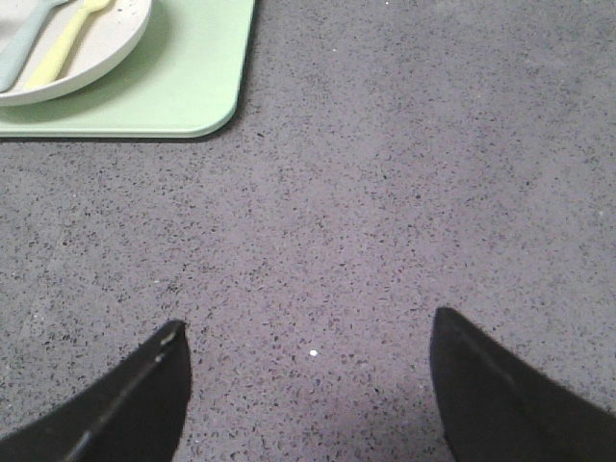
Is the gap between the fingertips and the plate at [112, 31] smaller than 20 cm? no
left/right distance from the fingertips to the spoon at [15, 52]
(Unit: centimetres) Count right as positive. -26.1
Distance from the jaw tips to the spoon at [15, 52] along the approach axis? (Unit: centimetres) 34.6
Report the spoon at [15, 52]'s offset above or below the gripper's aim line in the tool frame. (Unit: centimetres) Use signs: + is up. 6.1
